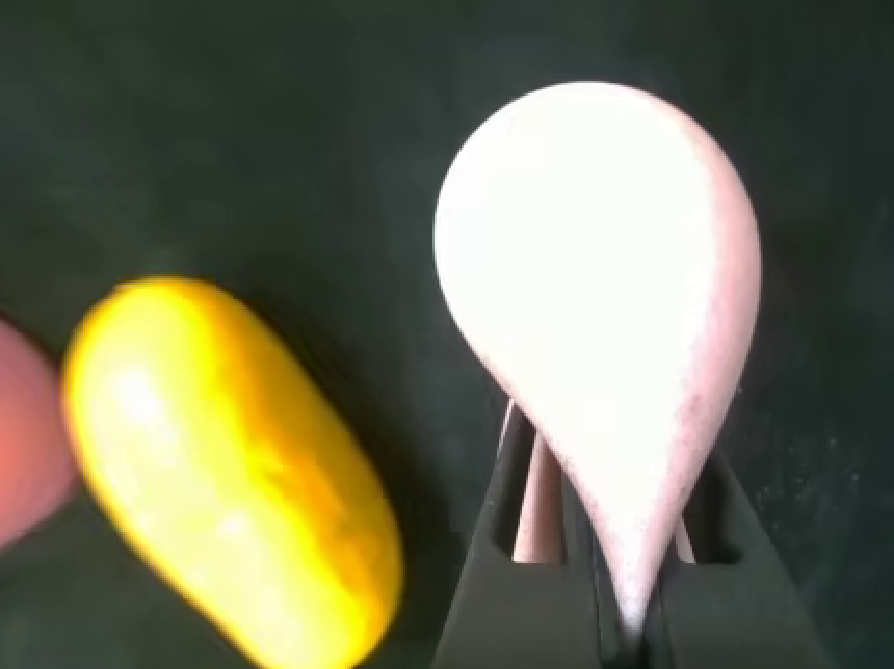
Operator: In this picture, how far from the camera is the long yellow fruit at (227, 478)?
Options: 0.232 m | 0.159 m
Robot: 0.159 m
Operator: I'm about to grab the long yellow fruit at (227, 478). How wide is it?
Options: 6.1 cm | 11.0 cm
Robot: 6.1 cm
